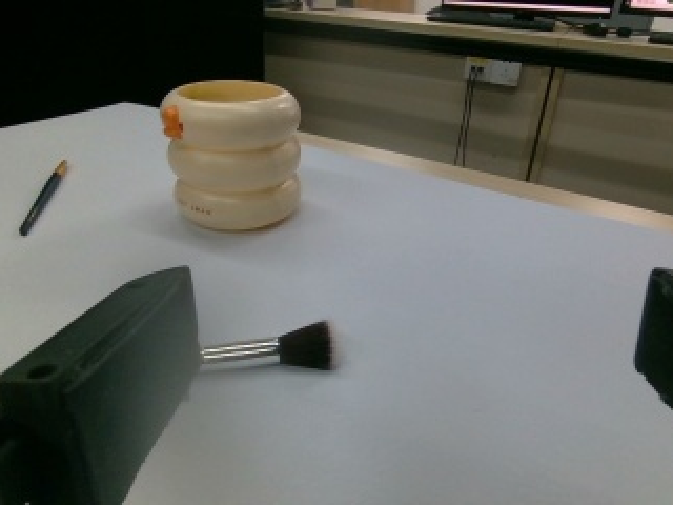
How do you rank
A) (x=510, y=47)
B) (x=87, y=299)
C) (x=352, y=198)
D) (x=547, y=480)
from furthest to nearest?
(x=510, y=47)
(x=352, y=198)
(x=87, y=299)
(x=547, y=480)

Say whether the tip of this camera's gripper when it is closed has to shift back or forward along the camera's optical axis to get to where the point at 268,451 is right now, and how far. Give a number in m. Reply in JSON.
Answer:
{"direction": "forward", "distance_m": 0.088}

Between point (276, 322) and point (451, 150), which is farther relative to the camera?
point (451, 150)

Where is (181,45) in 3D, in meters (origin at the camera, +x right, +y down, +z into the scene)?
(-0.501, -0.680, 1.537)

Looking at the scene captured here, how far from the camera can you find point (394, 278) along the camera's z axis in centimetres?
31.3

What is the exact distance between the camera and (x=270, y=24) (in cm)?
133.6

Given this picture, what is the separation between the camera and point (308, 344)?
9.44 inches

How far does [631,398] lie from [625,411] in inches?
0.44

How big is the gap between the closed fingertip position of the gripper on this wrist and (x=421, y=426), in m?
0.124

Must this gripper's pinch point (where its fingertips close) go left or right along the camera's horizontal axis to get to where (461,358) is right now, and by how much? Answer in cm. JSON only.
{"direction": "right", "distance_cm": 5.1}

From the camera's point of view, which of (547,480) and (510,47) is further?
(510,47)

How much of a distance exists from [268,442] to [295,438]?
1.2 cm

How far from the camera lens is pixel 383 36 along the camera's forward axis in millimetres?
1176

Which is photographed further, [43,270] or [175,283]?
[43,270]

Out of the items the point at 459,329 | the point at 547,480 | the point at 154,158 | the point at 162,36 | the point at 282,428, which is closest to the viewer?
the point at 547,480

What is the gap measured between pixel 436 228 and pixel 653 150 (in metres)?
1.297

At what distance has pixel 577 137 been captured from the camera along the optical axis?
1389mm

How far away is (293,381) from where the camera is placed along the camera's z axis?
234 millimetres

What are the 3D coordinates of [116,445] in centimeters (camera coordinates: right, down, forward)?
(-2.9, 2.6, 6.4)

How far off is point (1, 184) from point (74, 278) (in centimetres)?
20.4

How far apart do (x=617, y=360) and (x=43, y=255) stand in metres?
0.378

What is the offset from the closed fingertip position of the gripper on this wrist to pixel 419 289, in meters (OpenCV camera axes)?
(0.038, 0.019, 0.192)

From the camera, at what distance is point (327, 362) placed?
0.240 meters

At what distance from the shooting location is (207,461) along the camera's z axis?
196 millimetres

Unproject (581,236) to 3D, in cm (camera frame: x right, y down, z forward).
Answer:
(20.7, -1.3, 36.8)

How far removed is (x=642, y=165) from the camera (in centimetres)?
132.3

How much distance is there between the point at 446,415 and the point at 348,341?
0.230ft
